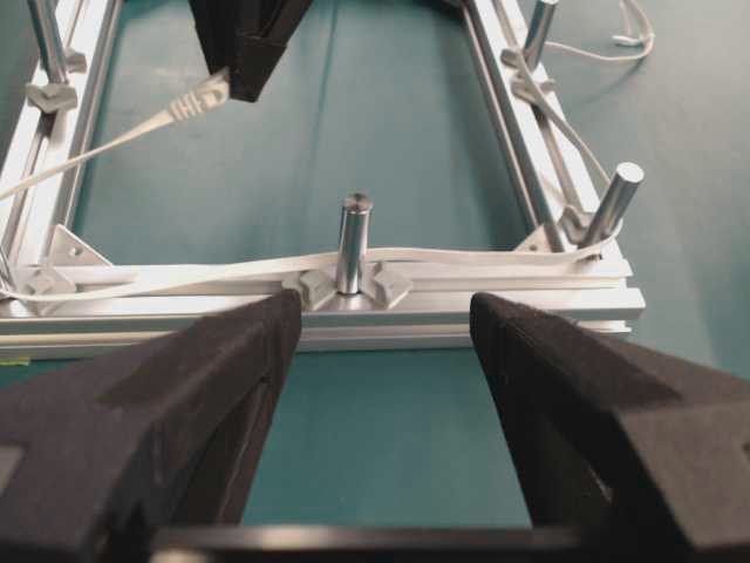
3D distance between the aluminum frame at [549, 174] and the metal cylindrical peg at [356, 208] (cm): 14.8
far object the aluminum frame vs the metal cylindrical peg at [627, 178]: aluminum frame
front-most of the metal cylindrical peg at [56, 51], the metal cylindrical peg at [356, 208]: metal cylindrical peg at [356, 208]
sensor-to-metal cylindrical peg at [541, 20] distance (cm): 42.0
